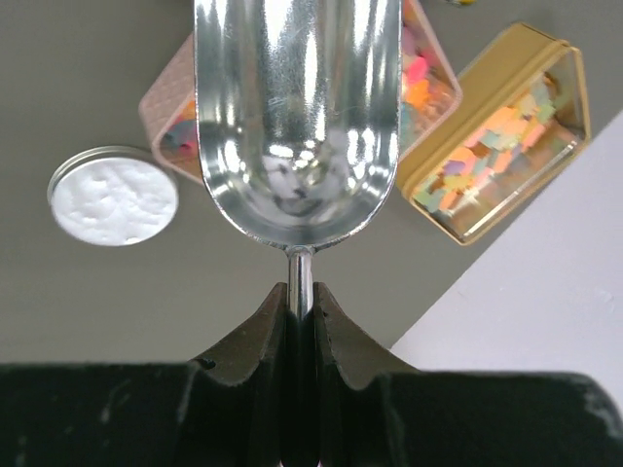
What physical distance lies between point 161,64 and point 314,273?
307 mm

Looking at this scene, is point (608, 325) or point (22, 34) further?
point (608, 325)

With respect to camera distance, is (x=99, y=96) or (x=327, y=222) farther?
(x=99, y=96)

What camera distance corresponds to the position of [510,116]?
1.349 ft

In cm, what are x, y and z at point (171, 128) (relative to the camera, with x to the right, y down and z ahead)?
(-9.6, -7.4, 26.2)

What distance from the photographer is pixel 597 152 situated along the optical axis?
553 mm

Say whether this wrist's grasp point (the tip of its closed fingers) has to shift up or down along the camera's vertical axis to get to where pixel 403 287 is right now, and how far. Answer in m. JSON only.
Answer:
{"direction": "down", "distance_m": 0.063}

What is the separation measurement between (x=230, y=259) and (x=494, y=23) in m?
0.323

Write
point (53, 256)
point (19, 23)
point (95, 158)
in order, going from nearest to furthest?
point (19, 23)
point (95, 158)
point (53, 256)

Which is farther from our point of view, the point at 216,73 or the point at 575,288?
the point at 575,288

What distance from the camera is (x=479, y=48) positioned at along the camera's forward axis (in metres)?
0.333

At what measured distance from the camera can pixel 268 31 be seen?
0.102 metres

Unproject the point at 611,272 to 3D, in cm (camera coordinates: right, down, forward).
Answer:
(42.1, 5.1, 52.9)

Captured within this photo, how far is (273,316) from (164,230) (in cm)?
25.6

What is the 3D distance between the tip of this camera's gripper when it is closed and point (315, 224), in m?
0.037

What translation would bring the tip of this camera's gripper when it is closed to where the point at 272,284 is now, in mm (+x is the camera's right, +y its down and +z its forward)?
(-44, 37, 311)

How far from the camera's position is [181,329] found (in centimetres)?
44.7

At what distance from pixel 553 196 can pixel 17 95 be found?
0.669 m

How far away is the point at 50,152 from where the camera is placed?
0.800 feet

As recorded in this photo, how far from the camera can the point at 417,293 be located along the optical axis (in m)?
0.673

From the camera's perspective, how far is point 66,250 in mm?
302

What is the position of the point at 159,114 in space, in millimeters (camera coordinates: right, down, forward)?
(-93, -75, 231)

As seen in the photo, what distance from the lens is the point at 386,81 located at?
11.4 cm

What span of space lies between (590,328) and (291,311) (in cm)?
60.3

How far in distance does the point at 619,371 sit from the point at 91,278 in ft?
2.148

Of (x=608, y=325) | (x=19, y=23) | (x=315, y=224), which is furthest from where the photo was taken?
(x=608, y=325)

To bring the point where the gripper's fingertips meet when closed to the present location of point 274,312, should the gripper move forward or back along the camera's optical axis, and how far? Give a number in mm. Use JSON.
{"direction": "back", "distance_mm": 43}
